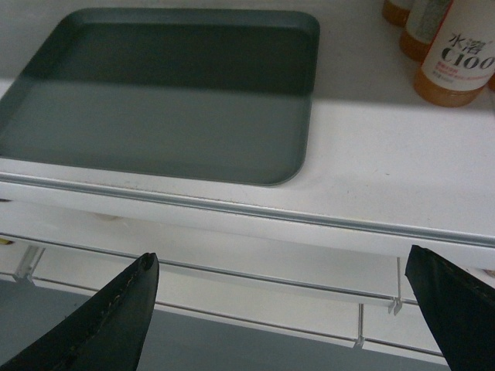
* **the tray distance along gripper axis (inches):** 10.9
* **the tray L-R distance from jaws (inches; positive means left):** 3.6
